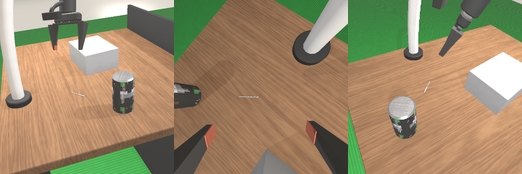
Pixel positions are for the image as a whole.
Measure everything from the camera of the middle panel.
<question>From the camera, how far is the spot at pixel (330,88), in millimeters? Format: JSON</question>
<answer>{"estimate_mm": 242}</answer>
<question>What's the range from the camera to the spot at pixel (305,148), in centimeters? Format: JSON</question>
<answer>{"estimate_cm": 23.4}</answer>
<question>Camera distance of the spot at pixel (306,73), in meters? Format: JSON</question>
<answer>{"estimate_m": 0.253}</answer>
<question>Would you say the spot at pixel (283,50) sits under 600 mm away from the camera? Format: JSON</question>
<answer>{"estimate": true}</answer>
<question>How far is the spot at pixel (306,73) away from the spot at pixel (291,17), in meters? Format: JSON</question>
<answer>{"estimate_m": 0.173}</answer>
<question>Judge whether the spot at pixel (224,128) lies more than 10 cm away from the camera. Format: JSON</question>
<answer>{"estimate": true}</answer>
